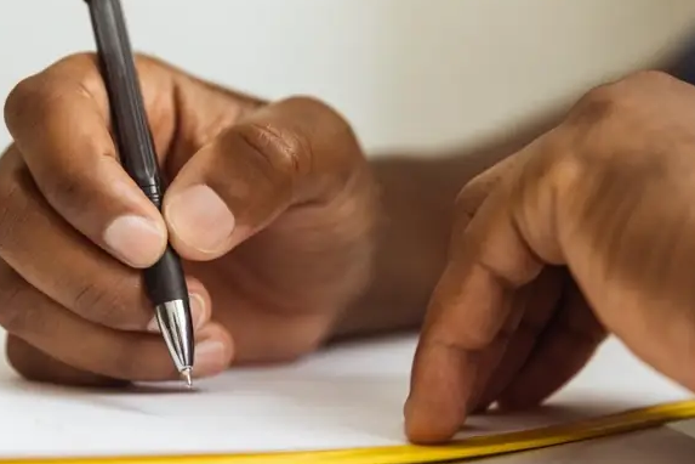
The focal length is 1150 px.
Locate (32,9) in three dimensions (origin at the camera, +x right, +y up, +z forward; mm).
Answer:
(-155, 109, 558)

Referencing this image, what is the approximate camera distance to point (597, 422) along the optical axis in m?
0.33

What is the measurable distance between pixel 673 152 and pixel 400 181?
0.84ft

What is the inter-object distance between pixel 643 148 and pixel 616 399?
11 cm

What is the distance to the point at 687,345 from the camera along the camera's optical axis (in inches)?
10.6

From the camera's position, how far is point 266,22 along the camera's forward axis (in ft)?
2.13

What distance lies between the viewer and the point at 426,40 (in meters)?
0.73

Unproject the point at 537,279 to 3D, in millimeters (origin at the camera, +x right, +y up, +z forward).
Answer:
(54, -14, 334)

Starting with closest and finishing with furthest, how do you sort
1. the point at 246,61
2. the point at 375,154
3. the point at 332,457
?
the point at 332,457 → the point at 375,154 → the point at 246,61

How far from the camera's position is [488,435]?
0.31 meters

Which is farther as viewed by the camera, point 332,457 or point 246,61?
point 246,61

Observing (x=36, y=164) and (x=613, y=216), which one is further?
(x=36, y=164)

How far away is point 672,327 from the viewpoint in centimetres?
27

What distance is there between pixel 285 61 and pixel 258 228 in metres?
0.32

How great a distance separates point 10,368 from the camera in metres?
0.37

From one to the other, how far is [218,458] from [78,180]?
11 cm

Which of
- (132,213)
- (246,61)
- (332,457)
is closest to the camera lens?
(332,457)

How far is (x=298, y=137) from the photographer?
1.21 ft

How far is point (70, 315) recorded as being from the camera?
35 centimetres

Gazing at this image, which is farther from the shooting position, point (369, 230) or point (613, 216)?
point (369, 230)

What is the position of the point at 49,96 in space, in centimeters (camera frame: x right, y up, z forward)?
(-9, 4, 35)

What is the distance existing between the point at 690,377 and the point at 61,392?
17 centimetres

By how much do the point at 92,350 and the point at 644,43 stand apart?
1.92 feet
